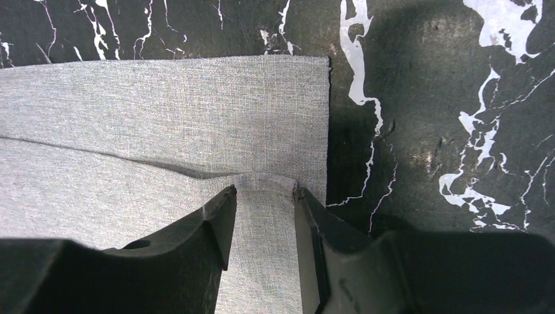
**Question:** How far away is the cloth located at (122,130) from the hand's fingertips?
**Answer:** 10.6 cm

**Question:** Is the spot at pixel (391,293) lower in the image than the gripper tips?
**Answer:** yes

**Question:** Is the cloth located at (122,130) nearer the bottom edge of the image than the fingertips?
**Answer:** no

